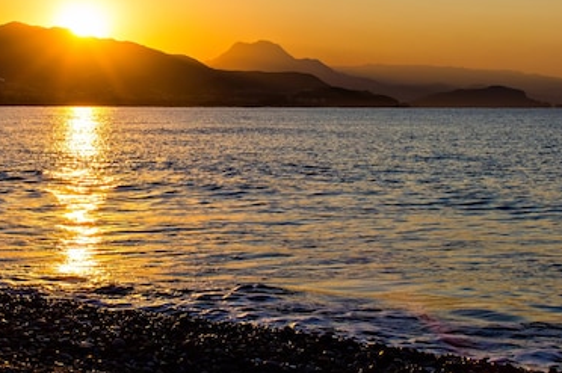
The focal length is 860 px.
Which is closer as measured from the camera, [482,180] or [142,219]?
[142,219]

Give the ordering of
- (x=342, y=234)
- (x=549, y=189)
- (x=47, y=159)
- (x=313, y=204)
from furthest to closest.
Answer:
(x=47, y=159) → (x=549, y=189) → (x=313, y=204) → (x=342, y=234)

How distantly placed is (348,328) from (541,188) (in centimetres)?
3567

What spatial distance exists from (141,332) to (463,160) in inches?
2459

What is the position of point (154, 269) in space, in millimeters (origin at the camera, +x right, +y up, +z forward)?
(-3367, -2217, 22907)

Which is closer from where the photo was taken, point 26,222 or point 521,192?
point 26,222

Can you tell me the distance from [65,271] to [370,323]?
939cm

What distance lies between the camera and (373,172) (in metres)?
60.3

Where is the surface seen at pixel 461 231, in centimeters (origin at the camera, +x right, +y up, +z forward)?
(653, -164, 3131)

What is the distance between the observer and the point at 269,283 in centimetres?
2119

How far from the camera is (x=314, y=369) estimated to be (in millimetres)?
13097

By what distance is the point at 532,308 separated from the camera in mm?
18631

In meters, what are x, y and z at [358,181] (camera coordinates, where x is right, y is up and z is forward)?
(4.74, 0.28, 52.61)

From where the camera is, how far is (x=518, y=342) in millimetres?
16009

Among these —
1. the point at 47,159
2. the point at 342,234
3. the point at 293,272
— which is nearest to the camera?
the point at 293,272

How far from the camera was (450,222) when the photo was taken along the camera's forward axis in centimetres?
3397

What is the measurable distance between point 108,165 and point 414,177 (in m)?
25.3

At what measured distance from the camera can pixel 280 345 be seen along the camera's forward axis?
14.5 meters

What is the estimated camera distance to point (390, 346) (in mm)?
14983

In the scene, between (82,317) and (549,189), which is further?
(549,189)

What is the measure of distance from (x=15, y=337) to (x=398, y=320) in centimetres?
740

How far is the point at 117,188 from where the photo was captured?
48770mm

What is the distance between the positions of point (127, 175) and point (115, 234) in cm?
2807
